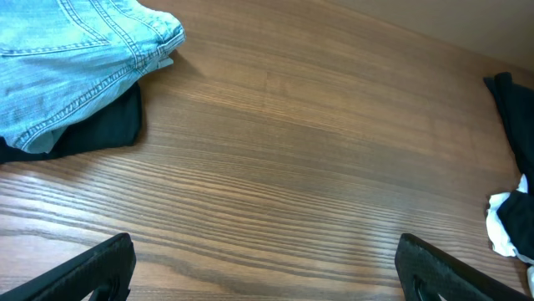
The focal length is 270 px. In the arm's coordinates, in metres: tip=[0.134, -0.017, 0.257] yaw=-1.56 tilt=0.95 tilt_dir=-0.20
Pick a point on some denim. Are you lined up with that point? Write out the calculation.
Denim: at (82, 46)
Spot straight below the gripper: (204, 275)
Offset right in the image ≈ -0.176 m
Offset up in the image ≈ 0.241 m
Image right, in the arm's axes = (cos(yaw), sin(yaw)) = (cos(-1.56), sin(-1.56)) = (0.011, -1.000)
Image up, in the arm's axes = (-sin(yaw), cos(yaw)) = (1.000, 0.011)
Move = offset right × image right + offset up × image up = -0.176 × (0.011, -1.000) + 0.241 × (1.000, 0.011) = (0.239, 0.179) m
Goal = tip + move = (0.134, -0.017) + (0.239, 0.179) = (0.373, 0.162) m
Distance to move = √(0.239² + 0.179²) = 0.299 m
Lined up (within 0.02 m)? 0.299 ≥ 0.02, so no
